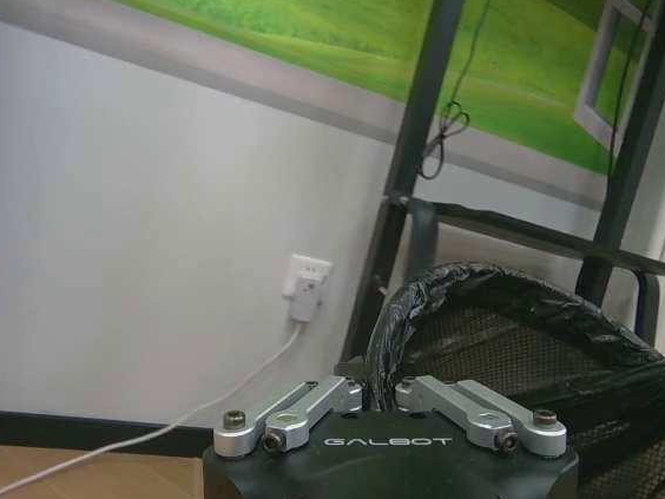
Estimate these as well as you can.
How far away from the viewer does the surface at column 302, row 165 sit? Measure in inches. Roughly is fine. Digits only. 35
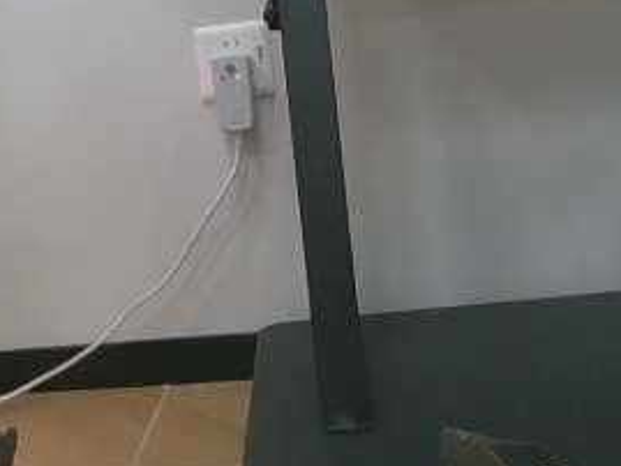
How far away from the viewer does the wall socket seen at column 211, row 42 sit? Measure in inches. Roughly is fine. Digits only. 41
